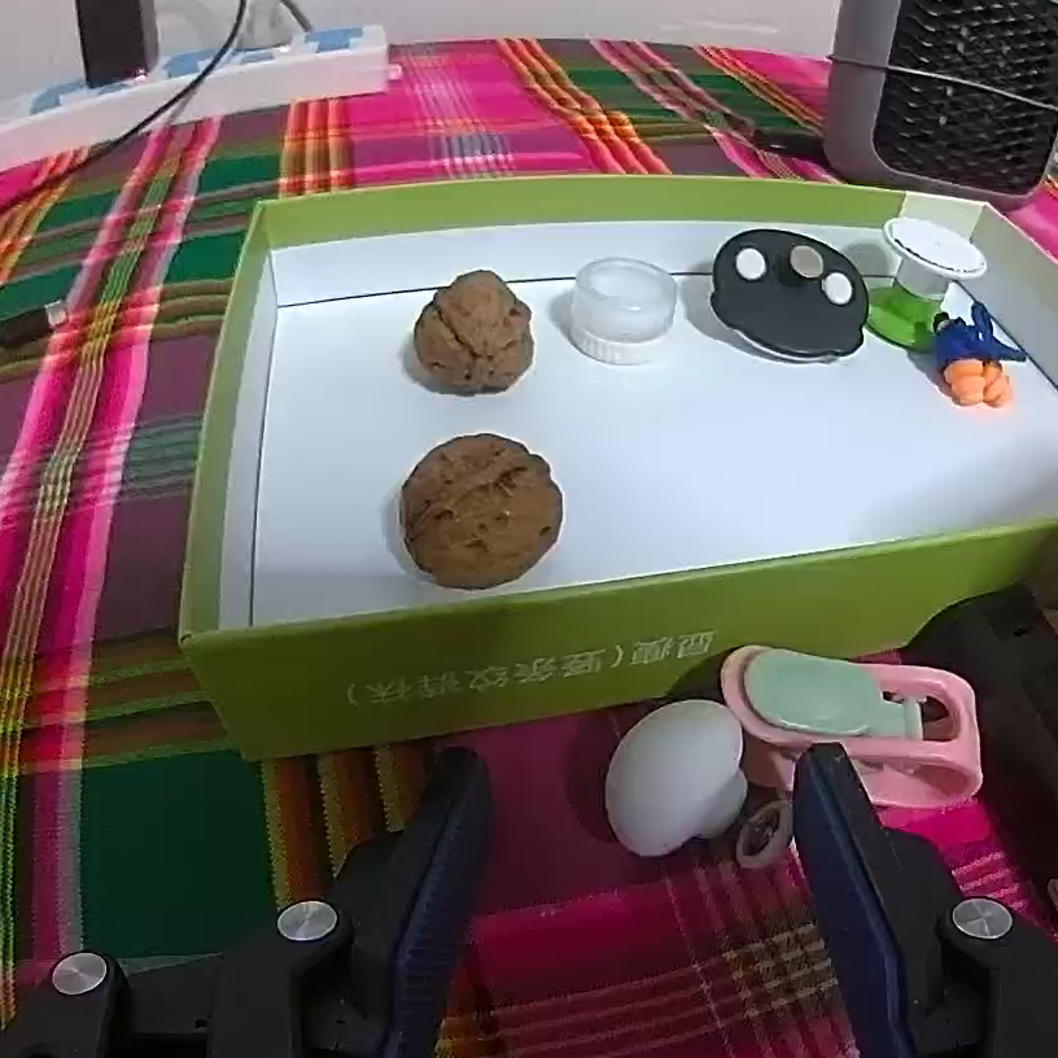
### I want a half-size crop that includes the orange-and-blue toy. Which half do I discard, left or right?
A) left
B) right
A

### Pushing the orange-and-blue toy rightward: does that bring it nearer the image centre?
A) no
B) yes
A

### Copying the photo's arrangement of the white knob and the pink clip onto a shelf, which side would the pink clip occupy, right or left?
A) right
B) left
A

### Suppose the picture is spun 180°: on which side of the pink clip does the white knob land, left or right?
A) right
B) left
A

